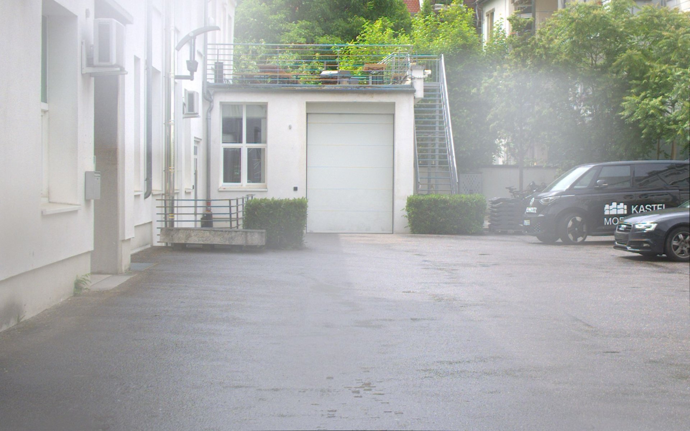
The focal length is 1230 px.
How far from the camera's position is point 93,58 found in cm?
1381

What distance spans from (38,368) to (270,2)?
5316 cm

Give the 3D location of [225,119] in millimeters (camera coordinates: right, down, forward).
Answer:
(-3206, -2505, 33723)

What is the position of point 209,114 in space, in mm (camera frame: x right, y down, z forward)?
(-3514, -2532, 32502)

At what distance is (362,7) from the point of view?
64.8m

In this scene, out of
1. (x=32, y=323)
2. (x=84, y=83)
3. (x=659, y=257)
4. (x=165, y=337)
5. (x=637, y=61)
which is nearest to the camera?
(x=165, y=337)

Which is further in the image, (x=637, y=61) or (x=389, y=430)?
(x=637, y=61)

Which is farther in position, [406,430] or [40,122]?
[40,122]

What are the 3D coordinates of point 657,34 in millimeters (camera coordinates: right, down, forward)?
(10955, -6115, 42892)

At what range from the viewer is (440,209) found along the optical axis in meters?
31.8

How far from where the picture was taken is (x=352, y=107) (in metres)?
34.3

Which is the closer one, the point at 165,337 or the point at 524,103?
the point at 165,337

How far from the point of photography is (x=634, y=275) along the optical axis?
17.7 meters

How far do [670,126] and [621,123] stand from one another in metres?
1.59

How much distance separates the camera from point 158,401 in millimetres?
7533

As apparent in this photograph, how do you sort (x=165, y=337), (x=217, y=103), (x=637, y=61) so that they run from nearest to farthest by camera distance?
1. (x=165, y=337)
2. (x=217, y=103)
3. (x=637, y=61)

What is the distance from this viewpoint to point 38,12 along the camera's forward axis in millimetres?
11463

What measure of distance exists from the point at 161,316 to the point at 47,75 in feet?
8.41

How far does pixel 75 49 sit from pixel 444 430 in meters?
8.27

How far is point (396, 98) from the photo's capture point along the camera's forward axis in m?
34.2

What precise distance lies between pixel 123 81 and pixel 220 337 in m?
6.97

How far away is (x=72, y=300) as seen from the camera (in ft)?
43.0

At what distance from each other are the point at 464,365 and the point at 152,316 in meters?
3.94
